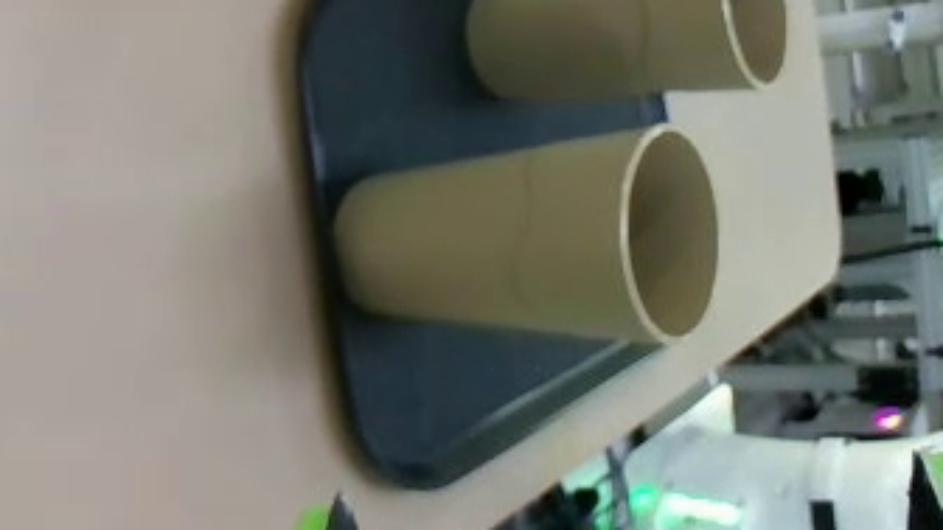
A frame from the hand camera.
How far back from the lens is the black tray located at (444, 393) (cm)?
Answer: Its depth is about 50.6 cm.
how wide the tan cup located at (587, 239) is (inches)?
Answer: Close to 2.8 in.
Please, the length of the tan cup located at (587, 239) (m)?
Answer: 0.166 m.
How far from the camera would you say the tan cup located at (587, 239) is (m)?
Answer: Depth: 0.364 m.
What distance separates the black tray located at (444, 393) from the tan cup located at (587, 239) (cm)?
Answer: Looks like 18.7 cm.
